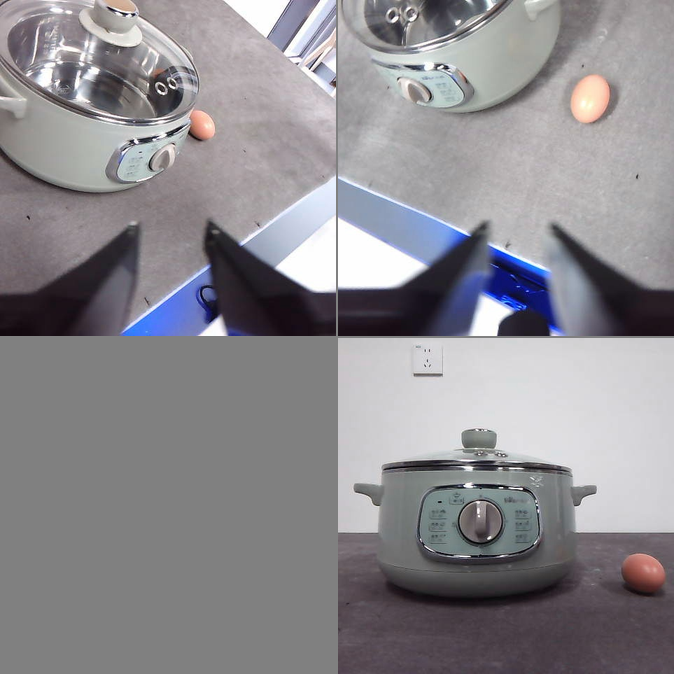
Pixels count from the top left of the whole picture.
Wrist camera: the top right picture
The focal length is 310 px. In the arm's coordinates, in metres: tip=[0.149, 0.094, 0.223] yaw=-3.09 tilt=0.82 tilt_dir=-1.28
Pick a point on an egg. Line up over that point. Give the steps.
Egg: pixel (590, 98)
Going straight down, the gripper lands at: (568, 276)
Error right in the image ~ 0.040 m
Error up in the image ~ 0.186 m
Image right, in the arm's axes = (cos(yaw), sin(yaw)) = (cos(-3.09), sin(-3.09)) = (-0.999, -0.052)
Image up, in the arm's axes = (-sin(yaw), cos(yaw)) = (0.052, -0.999)
Move = error right * image right + error up * image up = 0.040 * (-0.999, -0.052) + 0.186 * (0.052, -0.999) = (-0.030, -0.188) m
New position = tip + move = (0.149, 0.094) + (-0.030, -0.188) = (0.119, -0.094) m
Distance to move = sqrt((-0.030)**2 + (-0.188)**2) = 0.190 m
Lined up before moving (within 0.02 m)? 0.190 >= 0.02, so no
